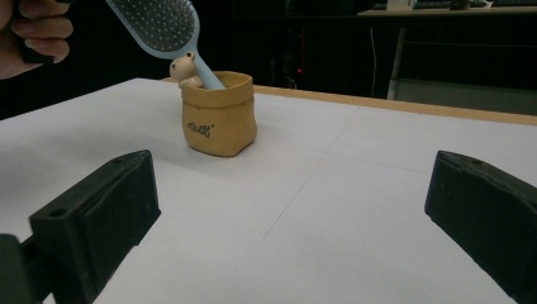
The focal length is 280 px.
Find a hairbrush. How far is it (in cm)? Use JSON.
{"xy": [161, 22], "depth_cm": 27.5}
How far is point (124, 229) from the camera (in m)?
0.069
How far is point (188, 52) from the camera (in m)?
0.283
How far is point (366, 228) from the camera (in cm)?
19.9
